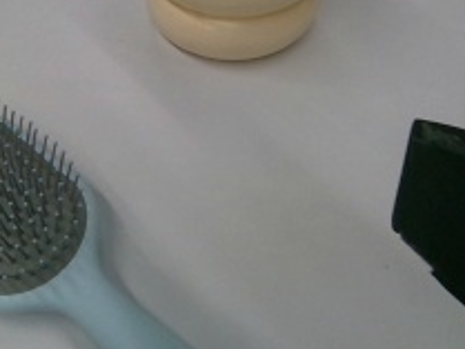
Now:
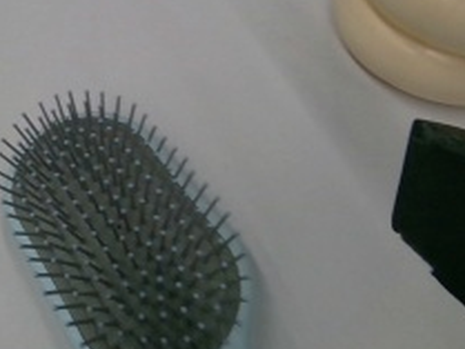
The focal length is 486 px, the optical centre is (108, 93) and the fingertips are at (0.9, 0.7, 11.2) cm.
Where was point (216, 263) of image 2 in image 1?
[66, 197]
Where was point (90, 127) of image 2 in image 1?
out of view
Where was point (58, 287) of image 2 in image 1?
out of view
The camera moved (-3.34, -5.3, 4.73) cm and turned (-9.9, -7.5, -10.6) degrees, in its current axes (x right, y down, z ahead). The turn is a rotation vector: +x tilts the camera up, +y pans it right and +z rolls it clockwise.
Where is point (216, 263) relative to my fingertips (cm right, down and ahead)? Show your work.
Match in image 1: (66, 197)
Lens distortion: small
Without the rotation = (66, 197) rotated by (9.9, 7.5, 10.6) degrees = (119, 108)
Shift in y = 108 - 263 = -155 px
Pixels from centre = 108 - 93 = 15 px
Depth = (focal length · move down - pixels from centre · move ahead) / shift = (486 · (-5.3) - 15 · 4.73) / (-155) = (-2575.8 - 70.95) / (-155) = -2646.75 / (-155) = 17.1 cm
Right of the camera = (x - centre x) · depth / focal length = (216 - 108) · 17.1 / 486 = 3.8 cm
Down from the camera = (y - centre y) · depth / focal length = (263 - 93) · 17.1 / 486 = 6.0 cm
Offset = (right, down, depth) - fingertips = (3.8, 6.0, 17.1) - (0.9, 0.7, 11.2) = (2.9, 5.3, 5.9) cm
Would closing now pinch that exact spot? no
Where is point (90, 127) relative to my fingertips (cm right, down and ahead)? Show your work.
Match in image 1: out of view, so can't triangulate
Depth ≈ 21.0 cm
Right of the camera = (x - centre x) · depth / focal length = (90 - 108) · 21.0 / 486 = -0.8 cm
Down from the camera = (y - centre y) · depth / focal length = (127 - 93) · 21.0 / 486 = 1.5 cm
Offset = (right, down, depth) - fingertips = (-0.8, 1.5, 21.0) - (0.9, 0.7, 11.2) = (-1.7, 0.8, 9.8) cm
Would closing now pinch that exact spot? no
